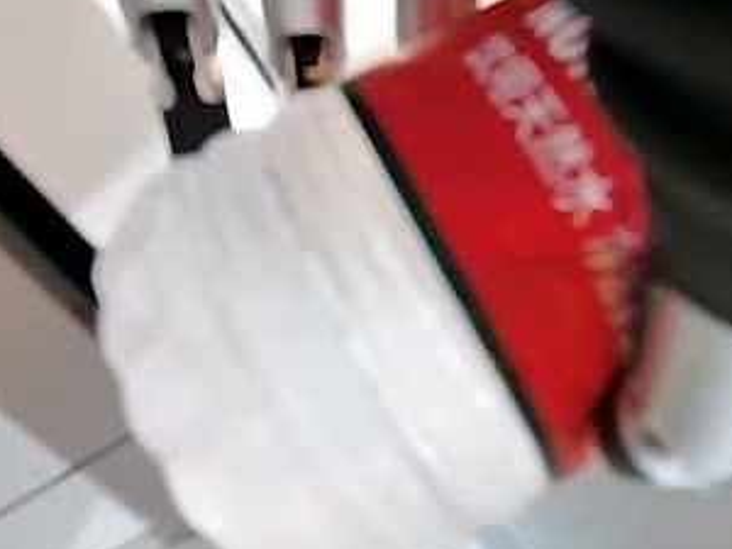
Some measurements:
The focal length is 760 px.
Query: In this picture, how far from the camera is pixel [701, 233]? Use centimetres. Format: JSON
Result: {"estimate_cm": 6.3}
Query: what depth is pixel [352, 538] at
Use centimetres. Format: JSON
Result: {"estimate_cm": 9.6}
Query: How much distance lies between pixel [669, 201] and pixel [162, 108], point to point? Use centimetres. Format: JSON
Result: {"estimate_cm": 11.7}
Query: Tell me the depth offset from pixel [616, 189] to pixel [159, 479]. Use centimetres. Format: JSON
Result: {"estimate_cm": 18.5}
